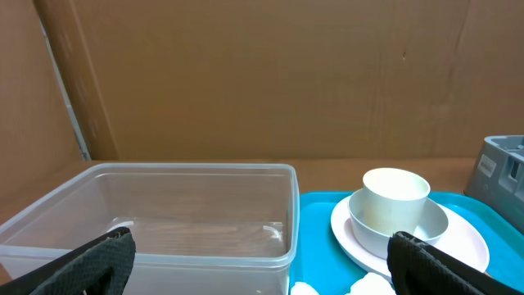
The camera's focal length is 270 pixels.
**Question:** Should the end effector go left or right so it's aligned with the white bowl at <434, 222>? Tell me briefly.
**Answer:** With respect to the fingers, the white bowl at <434, 222> is located on the right.

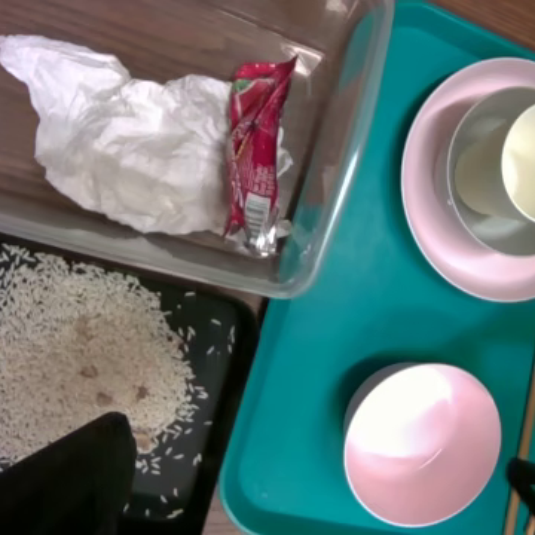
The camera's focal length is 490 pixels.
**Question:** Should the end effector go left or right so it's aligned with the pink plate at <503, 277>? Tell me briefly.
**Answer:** With respect to the fingers, the pink plate at <503, 277> is located on the right.

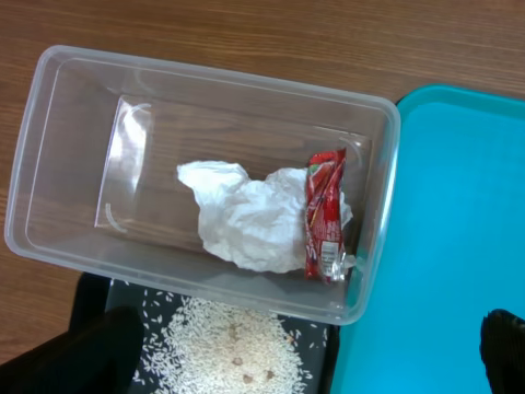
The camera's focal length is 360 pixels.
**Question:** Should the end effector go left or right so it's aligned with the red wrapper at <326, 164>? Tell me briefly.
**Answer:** With respect to the fingers, the red wrapper at <326, 164> is located on the right.

